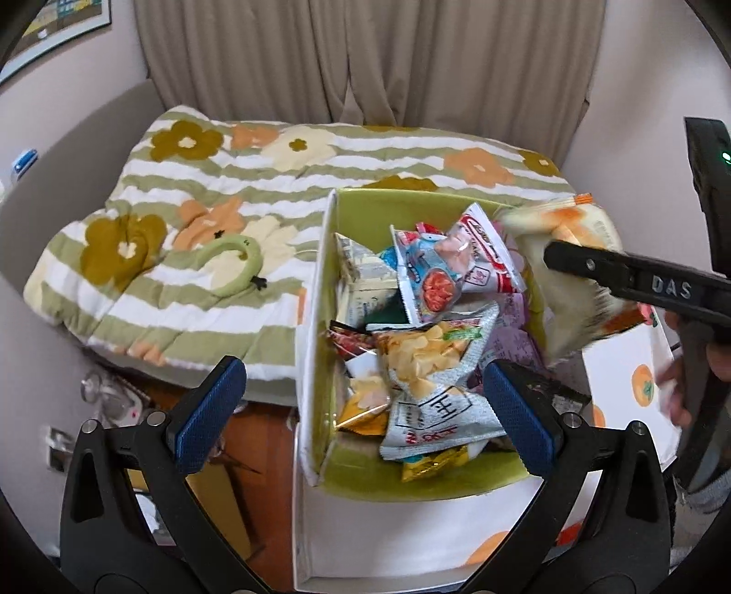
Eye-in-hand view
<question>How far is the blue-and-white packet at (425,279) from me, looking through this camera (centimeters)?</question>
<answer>26.6 centimetres</answer>
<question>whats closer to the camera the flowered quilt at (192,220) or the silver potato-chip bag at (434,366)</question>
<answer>the silver potato-chip bag</answer>
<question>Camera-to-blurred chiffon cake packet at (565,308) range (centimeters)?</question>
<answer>15.5 centimetres</answer>
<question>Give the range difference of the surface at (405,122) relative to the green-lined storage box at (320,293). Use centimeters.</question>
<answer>97.0 centimetres</answer>
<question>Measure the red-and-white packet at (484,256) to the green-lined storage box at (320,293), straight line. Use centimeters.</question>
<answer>15.9 centimetres</answer>
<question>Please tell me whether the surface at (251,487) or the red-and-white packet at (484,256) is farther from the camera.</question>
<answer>the surface at (251,487)</answer>
